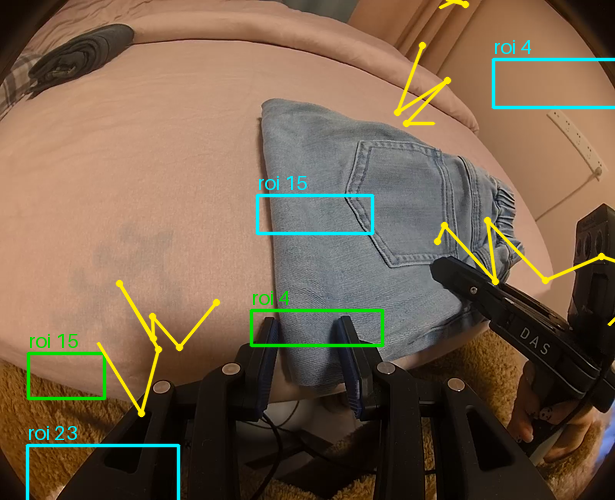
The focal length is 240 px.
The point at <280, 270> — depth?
Depth: 0.121 metres.
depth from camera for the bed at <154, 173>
The depth is 0.128 metres.
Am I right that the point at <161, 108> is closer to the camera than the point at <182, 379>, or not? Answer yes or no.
no
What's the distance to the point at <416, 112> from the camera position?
I'd estimate 0.426 metres.
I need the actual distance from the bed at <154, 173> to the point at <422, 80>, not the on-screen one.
roughly 0.805 metres
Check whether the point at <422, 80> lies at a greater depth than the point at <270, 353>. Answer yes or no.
yes
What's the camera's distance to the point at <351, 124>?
It's 0.157 metres away.
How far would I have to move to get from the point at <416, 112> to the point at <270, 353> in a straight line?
I'd say 0.576 metres.
